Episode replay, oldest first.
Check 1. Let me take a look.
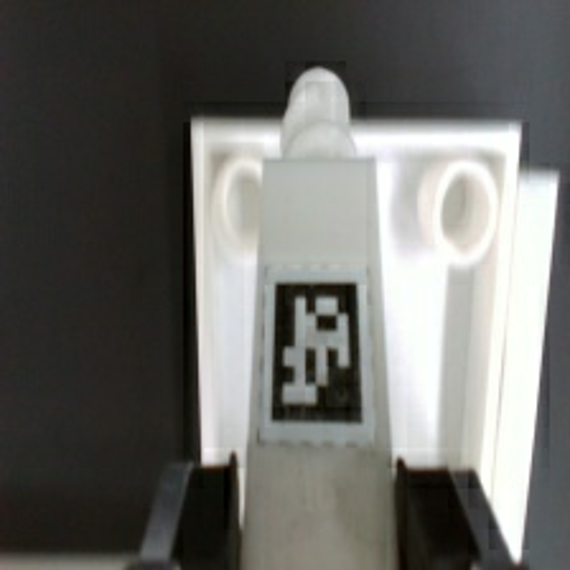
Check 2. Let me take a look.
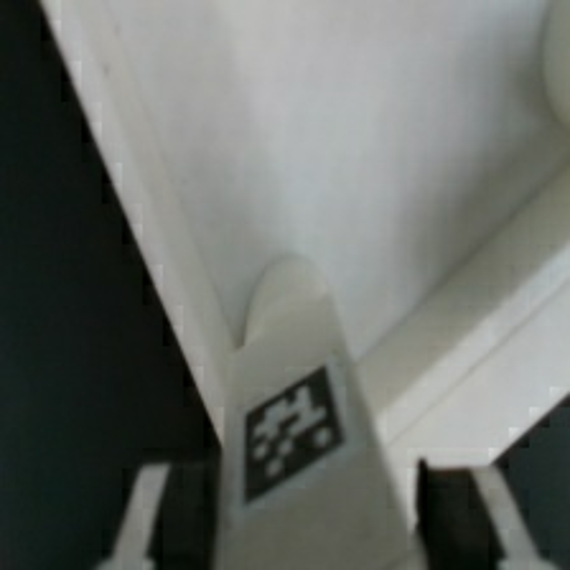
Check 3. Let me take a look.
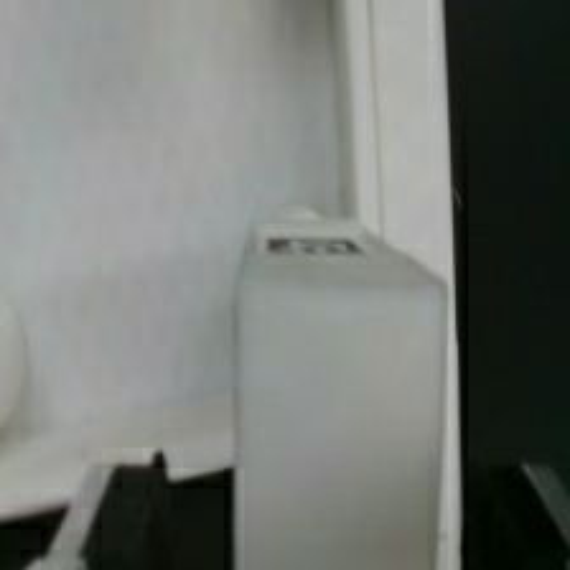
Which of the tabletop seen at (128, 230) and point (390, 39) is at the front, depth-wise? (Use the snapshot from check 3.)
It's point (390, 39).
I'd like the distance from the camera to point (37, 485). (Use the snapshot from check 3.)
It's roughly 12.7 centimetres from the lens.
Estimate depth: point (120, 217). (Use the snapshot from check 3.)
About 14.4 centimetres from the camera.
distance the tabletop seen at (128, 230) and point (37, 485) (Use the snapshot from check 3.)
They're about 5.4 centimetres apart.
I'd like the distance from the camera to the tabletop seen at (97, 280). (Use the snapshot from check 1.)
Depth: 24.2 centimetres.
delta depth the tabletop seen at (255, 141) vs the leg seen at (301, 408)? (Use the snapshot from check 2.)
Roughly 5.0 centimetres farther from the camera.
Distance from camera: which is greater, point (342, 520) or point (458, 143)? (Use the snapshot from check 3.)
I'd go with point (458, 143).
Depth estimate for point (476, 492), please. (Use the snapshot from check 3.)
It's 7.8 centimetres away.
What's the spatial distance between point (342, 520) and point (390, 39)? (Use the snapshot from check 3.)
~8.3 centimetres
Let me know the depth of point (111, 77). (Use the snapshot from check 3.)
13.9 centimetres or so.
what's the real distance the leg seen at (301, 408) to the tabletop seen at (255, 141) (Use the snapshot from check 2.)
They're about 6.7 centimetres apart.
